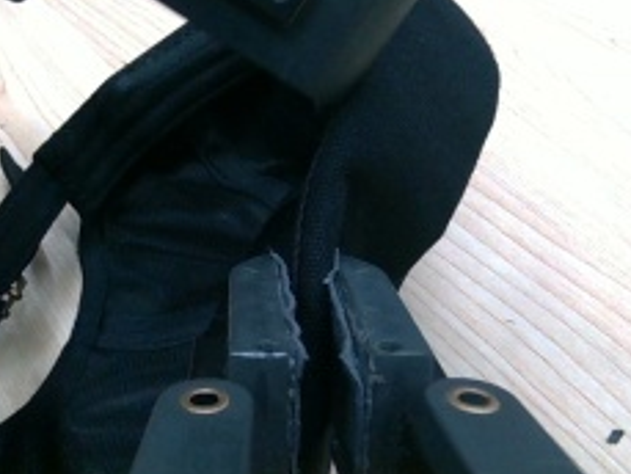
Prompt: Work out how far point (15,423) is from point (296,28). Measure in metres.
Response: Somewhere around 0.155 m.

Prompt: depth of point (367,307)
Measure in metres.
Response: 0.090 m.

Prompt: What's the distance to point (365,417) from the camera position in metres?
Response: Roughly 0.078 m from the viewpoint.

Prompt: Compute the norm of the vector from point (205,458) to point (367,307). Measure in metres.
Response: About 0.038 m apart.

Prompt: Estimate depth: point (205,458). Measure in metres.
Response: Estimated at 0.059 m.

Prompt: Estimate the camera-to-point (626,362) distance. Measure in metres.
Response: I'd estimate 0.203 m.

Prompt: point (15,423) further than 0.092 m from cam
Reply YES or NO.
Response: YES

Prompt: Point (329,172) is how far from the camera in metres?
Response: Close to 0.114 m.

